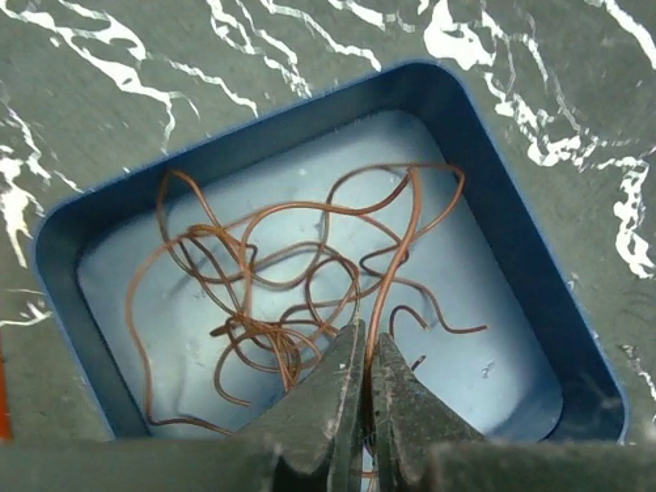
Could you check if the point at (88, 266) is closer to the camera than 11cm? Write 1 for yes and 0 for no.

0

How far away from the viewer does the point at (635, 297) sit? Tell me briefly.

About 29cm from the camera.

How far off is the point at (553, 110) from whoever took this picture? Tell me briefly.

Approximately 30cm.

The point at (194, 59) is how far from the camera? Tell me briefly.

Close to 29cm.

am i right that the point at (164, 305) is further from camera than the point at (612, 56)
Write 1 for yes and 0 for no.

0

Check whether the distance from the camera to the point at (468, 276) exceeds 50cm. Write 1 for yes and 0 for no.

0

